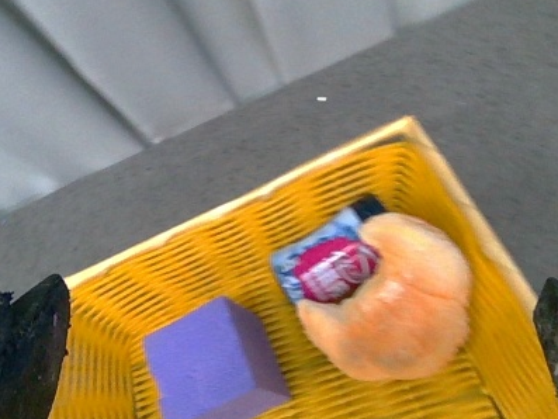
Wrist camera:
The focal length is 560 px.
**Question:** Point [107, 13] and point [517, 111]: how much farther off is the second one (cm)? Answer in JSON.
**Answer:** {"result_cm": 5.8}

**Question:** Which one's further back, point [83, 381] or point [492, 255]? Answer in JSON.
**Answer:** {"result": "point [83, 381]"}

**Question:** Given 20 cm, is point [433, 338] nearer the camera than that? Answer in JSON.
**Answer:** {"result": false}

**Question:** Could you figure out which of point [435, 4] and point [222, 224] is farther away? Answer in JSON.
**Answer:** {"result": "point [435, 4]"}

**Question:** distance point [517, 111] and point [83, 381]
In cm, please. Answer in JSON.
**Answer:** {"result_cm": 34.9}

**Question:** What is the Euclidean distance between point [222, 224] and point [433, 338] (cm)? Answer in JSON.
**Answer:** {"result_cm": 14.6}

